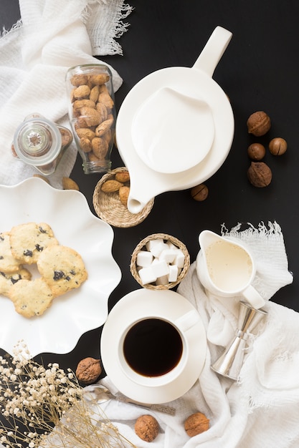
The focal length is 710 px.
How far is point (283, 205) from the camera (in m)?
0.98
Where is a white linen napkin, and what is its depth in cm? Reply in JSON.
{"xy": [259, 373], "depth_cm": 94.1}
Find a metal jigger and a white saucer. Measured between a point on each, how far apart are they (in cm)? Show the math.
Metal jigger: at (238, 342), depth ≈ 94.8 cm
White saucer: at (135, 313), depth ≈ 94.7 cm
Difference across the image ≈ 14.3 cm
Depth difference = 94.8 - 94.7 = 0.1 cm
Total distance = √(difference across the image² + depth difference²) = √(14.3² + 0.1²) = 14.3 cm
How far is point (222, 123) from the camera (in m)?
0.88
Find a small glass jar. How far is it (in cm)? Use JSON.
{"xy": [92, 114], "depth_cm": 91.1}
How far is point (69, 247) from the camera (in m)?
0.96
